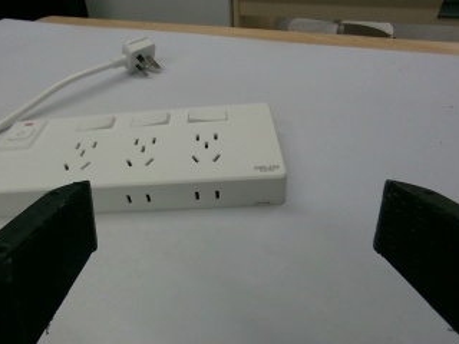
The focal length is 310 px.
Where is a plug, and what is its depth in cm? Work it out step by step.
Location: (139, 46)
Edge pixels: (136, 40), (144, 74)
Size in pixels = sqrt((144 - 136)^2 + (74 - 40)^2) = 35 px
Actual size: about 3.8 cm
Depth = focal length * actual size / size in pixels = 310 * 3.8 / 35 = 33.7 cm
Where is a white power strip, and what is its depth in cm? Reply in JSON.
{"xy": [182, 158], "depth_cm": 20.3}
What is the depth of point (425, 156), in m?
0.22
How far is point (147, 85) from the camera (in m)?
0.34
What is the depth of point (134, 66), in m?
0.36
